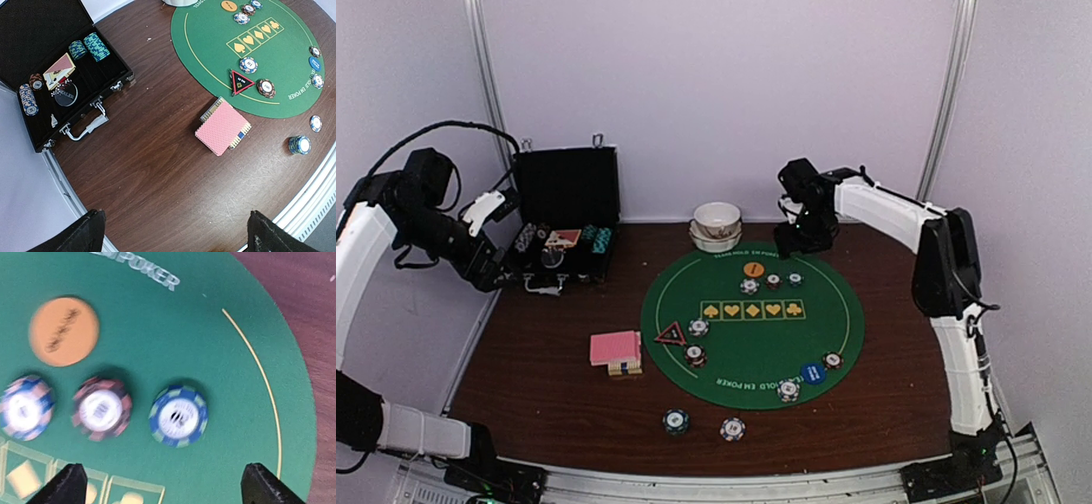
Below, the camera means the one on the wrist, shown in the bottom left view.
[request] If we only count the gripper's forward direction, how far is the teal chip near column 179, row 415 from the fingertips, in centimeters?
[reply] 7.6cm.
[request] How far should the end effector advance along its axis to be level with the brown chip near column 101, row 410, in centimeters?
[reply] 7.2cm.
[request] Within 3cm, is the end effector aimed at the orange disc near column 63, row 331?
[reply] No.
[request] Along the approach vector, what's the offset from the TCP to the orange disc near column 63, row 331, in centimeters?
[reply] 10.4cm.
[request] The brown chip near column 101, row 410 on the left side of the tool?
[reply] Yes.
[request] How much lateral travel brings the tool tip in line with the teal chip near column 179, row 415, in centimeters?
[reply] Right 1.1cm.
